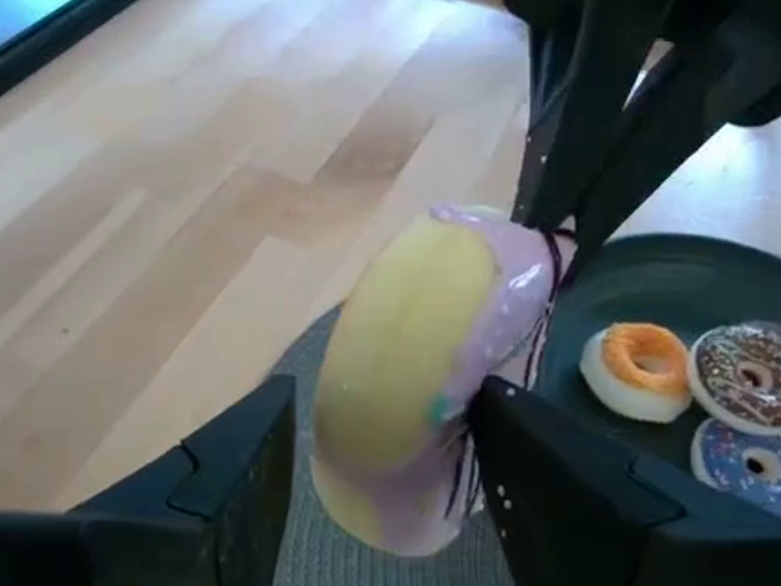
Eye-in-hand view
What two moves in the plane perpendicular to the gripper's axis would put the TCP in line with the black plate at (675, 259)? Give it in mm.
Right by 179 mm, down by 29 mm.
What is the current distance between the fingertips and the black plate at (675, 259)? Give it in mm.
272 mm.
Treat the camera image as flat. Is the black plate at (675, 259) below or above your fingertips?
Above.
